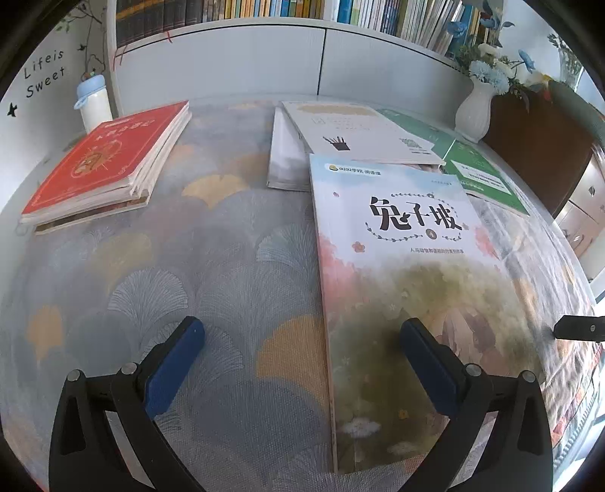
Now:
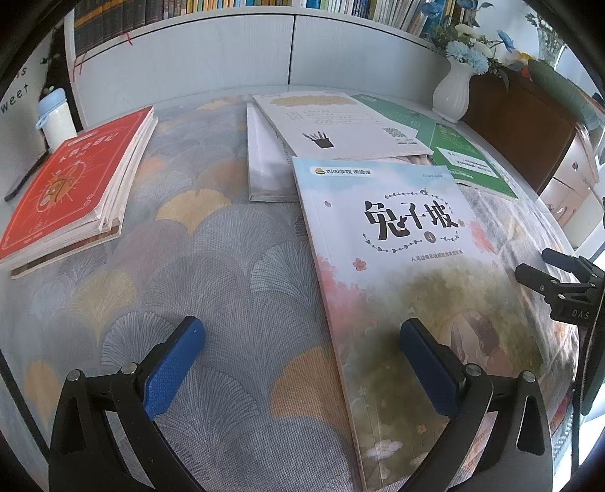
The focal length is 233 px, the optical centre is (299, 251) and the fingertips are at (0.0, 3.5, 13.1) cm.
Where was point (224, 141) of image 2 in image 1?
[250, 137]
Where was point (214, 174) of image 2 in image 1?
[238, 163]
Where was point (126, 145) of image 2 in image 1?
[161, 131]
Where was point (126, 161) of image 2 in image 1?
[160, 144]
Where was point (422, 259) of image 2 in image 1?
[421, 252]
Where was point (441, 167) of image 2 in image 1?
[451, 176]
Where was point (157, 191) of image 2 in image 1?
[185, 173]
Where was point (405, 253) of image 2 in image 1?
[404, 244]
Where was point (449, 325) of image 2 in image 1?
[443, 316]
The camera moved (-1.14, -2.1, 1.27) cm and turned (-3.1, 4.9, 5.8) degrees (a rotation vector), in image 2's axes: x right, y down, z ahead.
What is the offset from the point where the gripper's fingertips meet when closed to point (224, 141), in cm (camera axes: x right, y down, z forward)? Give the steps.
In image 1: (250, 137)
Lens distortion: significant, but it mostly cancels in the depth
With the camera's turn undone = (250, 137) rotated by (3.1, -4.9, -5.8) degrees = (214, 125)
Parallax in y = 125 - 141 = -16 px
Pixels from centre = 125 - 251 = -126 px
Depth = (focal length · move down - pixels from centre · move ahead) / parallax = (233 · (-2.1) - (-126) · 1.27) / (-16) = (-489.3 - (-160.02)) / (-16) = -329.28 / (-16) = 20.6 cm
Right of the camera ≈ -7.6 cm
Down from the camera ≈ -11.1 cm
Offset = (right, down, depth) - fingertips = (-7.6, -11.1, 20.6) - (0.0, 3.5, 13.1) = (-7.6, -14.6, 7.5) cm
If I closed now, would that point be between the fingertips? no
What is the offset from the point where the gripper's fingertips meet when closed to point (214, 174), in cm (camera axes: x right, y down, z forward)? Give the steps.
In image 1: (238, 163)
Lens distortion: small
With the camera's turn undone = (238, 163) rotated by (3.1, -4.9, -5.8) degrees = (205, 154)
Parallax in y = 154 - 174 = -20 px
Pixels from centre = 154 - 251 = -97 px
Depth = (focal length · move down - pixels from centre · move ahead) / parallax = (233 · (-2.1) - (-97) · 1.27) / (-20) = (-489.3 - (-123.19)) / (-20) = -366.11 / (-20) = 18.3 cm
Right of the camera ≈ -7.3 cm
Down from the camera ≈ -6.7 cm
Offset = (right, down, depth) - fingertips = (-7.3, -6.7, 18.3) - (0.0, 3.5, 13.1) = (-7.3, -10.2, 5.2) cm
If I closed now, would that point be between the fingertips? no
